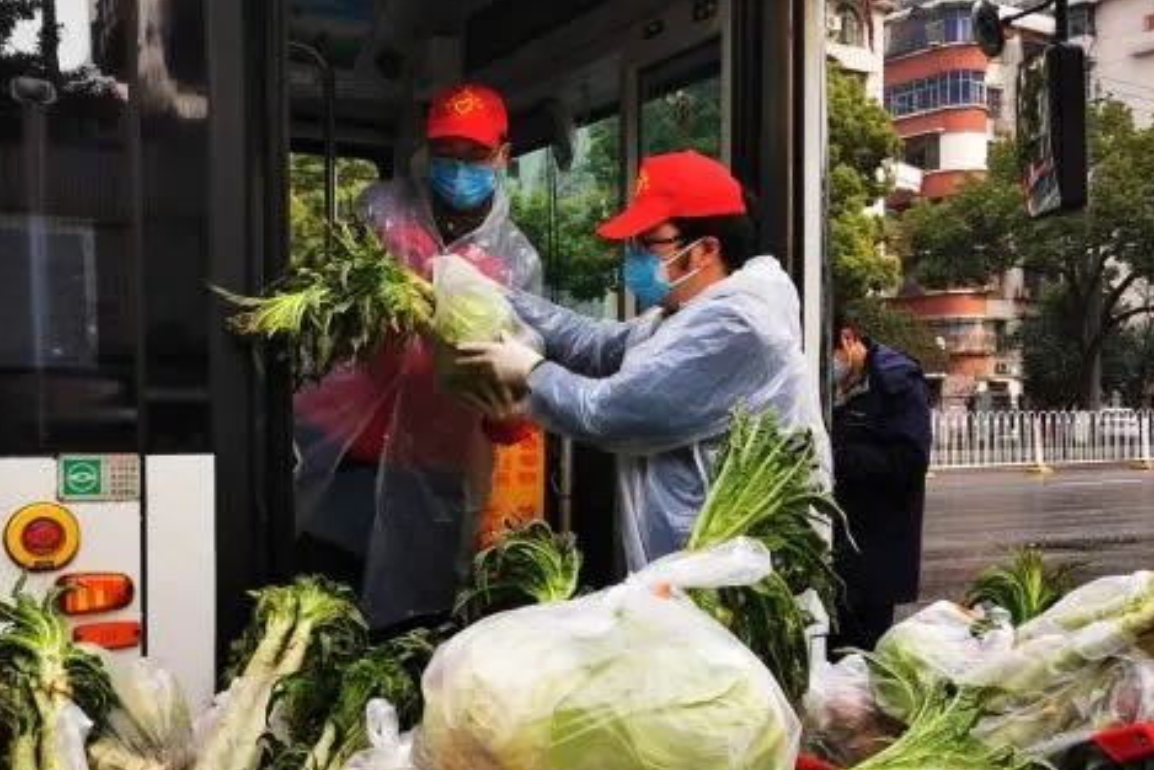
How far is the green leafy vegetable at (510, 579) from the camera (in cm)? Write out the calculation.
Opposite edges: (458, 594), (583, 563)
Real size: about 25.4 cm
Size in pixels = sqrt((583 - 458)^2 + (594 - 563)^2) = 129 px
Focal length: about 1350 px
Distance = focal length * real size / size in pixels = 1350 * 25.4 / 129 = 265.8 cm
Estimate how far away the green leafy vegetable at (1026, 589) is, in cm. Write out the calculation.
Opposite edges: (970, 606), (1044, 555)
Real size: about 20.9 cm
Size in pixels = sqrt((1044 - 970)^2 + (606 - 555)^2) = 90 px
Distance = focal length * real size / size in pixels = 1350 * 20.9 / 90 = 313.5 cm
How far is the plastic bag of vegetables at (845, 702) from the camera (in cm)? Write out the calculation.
Opposite edges: (851, 651), (851, 765)
Real size: about 22.5 cm
Size in pixels = 765 - 651 = 114 px
Distance = focal length * real size / size in pixels = 1350 * 22.5 / 114 = 266.4 cm
